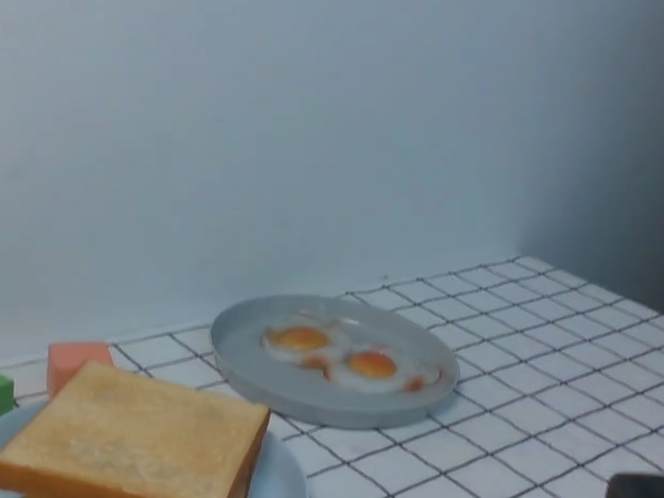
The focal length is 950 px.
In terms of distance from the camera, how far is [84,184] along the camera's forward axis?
25.46 inches

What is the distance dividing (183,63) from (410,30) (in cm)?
22.5

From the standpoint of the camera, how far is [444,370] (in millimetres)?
723

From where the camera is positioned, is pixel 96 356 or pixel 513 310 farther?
pixel 513 310

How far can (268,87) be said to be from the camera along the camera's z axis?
0.73m

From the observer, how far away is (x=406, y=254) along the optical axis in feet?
3.02

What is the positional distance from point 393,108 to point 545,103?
0.731 ft

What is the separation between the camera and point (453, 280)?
964 millimetres

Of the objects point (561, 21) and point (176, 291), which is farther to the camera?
point (561, 21)

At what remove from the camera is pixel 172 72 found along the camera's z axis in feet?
2.17

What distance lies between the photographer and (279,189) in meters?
0.77

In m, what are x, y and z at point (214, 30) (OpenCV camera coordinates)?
(-0.082, -0.152, 0.674)

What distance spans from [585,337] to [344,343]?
0.25 metres

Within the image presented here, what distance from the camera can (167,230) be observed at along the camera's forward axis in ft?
2.33

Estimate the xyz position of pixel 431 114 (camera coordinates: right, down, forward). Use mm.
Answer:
(89, -120, 868)

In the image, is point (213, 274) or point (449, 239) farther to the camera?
point (449, 239)

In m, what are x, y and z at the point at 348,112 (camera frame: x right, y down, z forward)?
(0.014, -0.112, 0.795)

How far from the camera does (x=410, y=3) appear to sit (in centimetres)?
79.5

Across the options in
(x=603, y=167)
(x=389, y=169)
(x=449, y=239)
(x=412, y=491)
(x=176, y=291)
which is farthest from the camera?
(x=603, y=167)

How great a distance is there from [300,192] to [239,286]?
92 millimetres

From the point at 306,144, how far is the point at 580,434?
30.8 cm

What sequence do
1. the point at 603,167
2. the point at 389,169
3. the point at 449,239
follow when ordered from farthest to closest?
the point at 603,167, the point at 449,239, the point at 389,169

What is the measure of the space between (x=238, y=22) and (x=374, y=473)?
328mm
